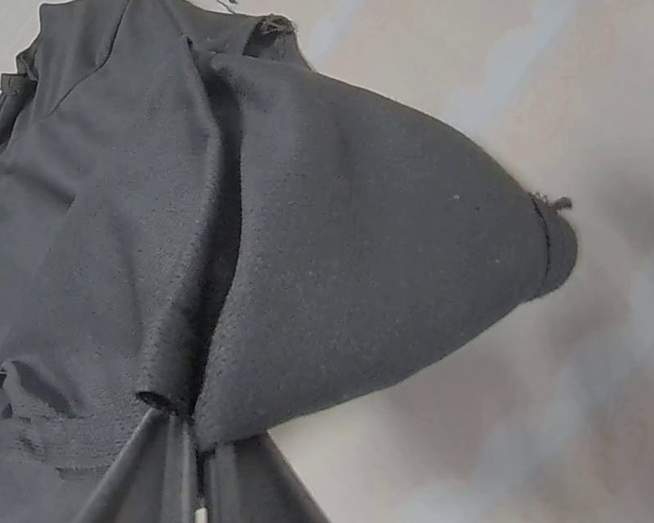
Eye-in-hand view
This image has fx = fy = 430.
the camera and the point at (316,465) more than 6 centimetres apart?
Yes.
Depth to the point at (2,210), please. Use cm. A rough figure will do. Say it as you would aloud.
Twenty-three centimetres.
What depth would a depth sensor at the camera report for the point at (221,45), in cm? A rough figure will do. Say it as you would aloud.
Eighteen centimetres.
what depth is the point at (515,420) at
Use cm. A rough figure will do. Say it as you would aloud.
Eleven centimetres.
The point at (516,107) is how far from the camera, in cm? A rough figure will do. Say it as you would aloud.
Thirteen centimetres.
